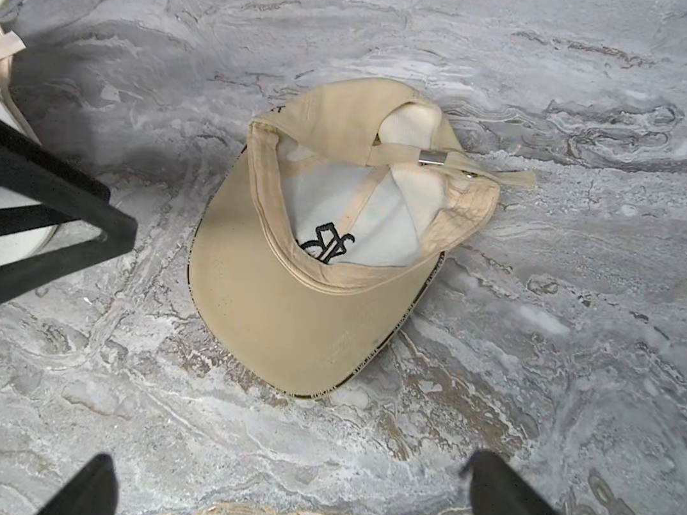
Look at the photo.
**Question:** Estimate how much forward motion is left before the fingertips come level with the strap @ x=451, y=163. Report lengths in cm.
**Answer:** 27.1 cm

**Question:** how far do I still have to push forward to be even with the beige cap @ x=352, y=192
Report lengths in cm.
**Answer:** 30.4 cm

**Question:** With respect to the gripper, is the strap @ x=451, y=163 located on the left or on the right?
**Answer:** right

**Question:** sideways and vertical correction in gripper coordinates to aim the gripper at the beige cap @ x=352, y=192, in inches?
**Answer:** 1.8 in to the right, 2.2 in down

